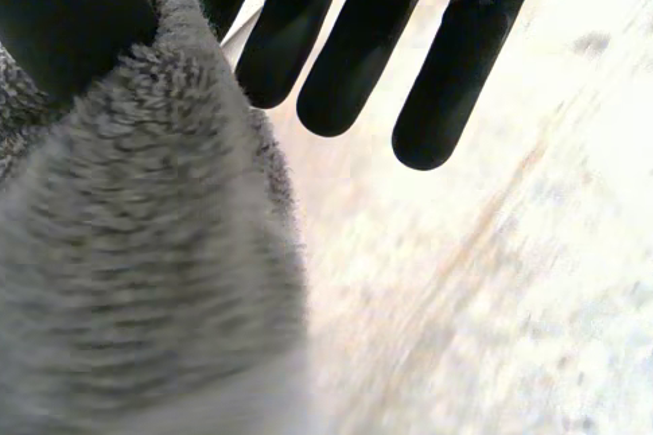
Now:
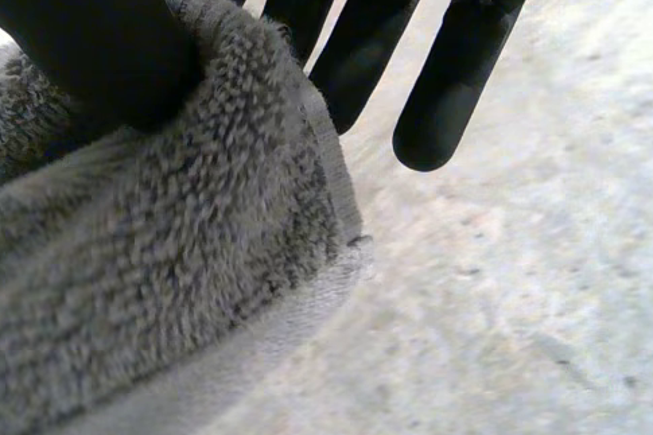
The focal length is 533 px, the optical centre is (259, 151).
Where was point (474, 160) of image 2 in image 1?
[555, 284]
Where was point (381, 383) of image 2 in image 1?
out of view
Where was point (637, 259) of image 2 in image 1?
out of view
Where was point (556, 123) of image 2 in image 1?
[637, 235]
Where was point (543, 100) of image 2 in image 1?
[615, 212]
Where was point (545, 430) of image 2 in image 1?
out of view
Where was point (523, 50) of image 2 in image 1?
[579, 163]
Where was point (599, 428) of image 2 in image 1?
out of view
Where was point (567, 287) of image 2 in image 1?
out of view
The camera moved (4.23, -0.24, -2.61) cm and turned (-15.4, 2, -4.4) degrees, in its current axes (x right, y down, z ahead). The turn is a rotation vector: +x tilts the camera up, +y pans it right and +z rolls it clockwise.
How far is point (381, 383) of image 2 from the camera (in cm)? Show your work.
In image 1: out of view, so can't triangulate
Estimated depth ~ 60.4 cm
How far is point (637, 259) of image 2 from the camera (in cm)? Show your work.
In image 1: out of view, so can't triangulate
Estimated depth ~ 56.6 cm
